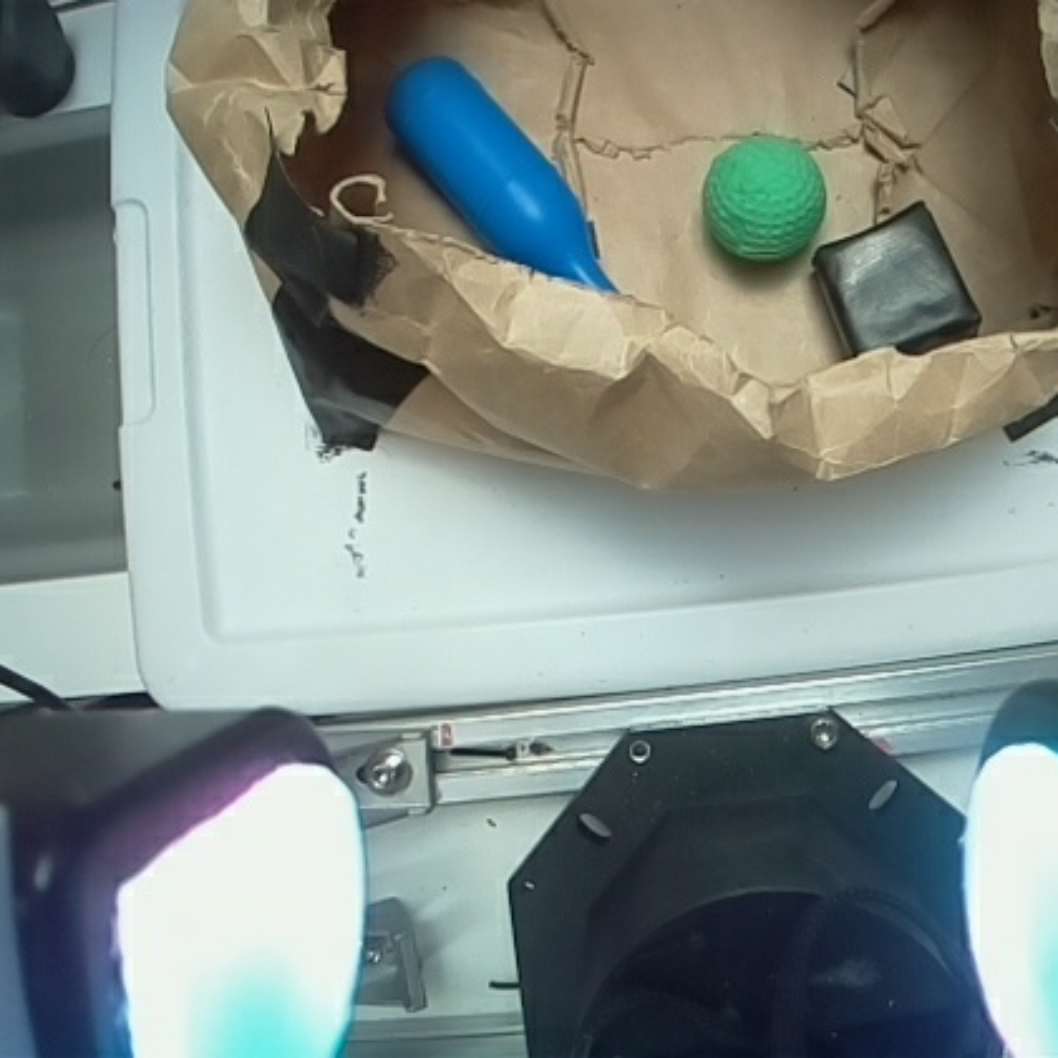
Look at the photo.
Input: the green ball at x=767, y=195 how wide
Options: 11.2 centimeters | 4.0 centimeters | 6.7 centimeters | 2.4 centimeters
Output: 4.0 centimeters
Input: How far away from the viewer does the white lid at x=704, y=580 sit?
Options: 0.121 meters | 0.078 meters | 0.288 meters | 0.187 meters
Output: 0.288 meters
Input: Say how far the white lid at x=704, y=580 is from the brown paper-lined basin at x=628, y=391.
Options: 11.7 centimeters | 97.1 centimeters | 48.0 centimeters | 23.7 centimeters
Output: 11.7 centimeters
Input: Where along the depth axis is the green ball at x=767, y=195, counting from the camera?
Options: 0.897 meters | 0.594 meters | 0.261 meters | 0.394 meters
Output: 0.261 meters
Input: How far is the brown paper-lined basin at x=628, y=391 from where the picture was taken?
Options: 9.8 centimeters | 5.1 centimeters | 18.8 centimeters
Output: 18.8 centimeters
